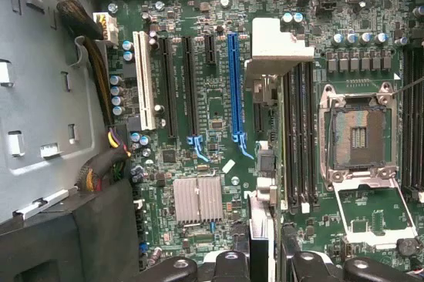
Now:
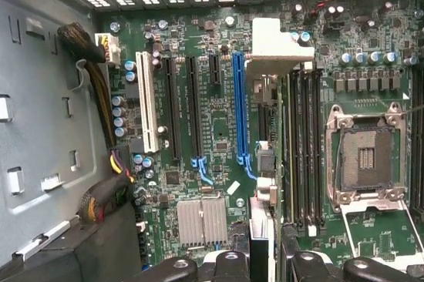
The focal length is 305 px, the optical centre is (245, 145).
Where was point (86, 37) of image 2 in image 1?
[84, 12]
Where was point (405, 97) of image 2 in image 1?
[396, 77]
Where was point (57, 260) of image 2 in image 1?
[56, 220]
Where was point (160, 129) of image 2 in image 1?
[157, 107]
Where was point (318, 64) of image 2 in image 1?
[310, 43]
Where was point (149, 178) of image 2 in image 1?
[146, 156]
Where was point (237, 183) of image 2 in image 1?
[232, 162]
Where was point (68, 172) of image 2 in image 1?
[66, 144]
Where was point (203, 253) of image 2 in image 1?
[199, 231]
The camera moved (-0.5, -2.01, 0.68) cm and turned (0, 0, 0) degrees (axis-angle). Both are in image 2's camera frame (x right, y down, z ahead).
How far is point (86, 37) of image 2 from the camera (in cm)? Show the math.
Same point in image 1: (84, 12)
Lens distortion: small
With the camera's turn undone = (84, 12) rotated by (0, 0, 0) degrees = (84, 12)
Parallax in y = 12 - 37 = -25 px
Pixels from centre = 12 - 145 = -133 px
Depth = (focal length * move down - pixels from centre * move ahead) / parallax = (305 * (-2.01) - (-133) * 0.68) / (-25) = (-613.05 - (-90.44)) / (-25) = -522.61 / (-25) = 20.9 cm
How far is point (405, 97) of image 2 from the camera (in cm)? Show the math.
Same point in image 1: (396, 77)
Lens distortion: small
With the camera's turn undone = (396, 77) rotated by (0, 0, 0) degrees = (396, 77)
Parallax in y = 77 - 97 = -20 px
Pixels from centre = 77 - 145 = -68 px
Depth = (focal length * move down - pixels from centre * move ahead) / parallax = (305 * (-2.01) - (-68) * 0.68) / (-20) = (-613.05 - (-46.24)) / (-20) = -566.81 / (-20) = 28.3 cm
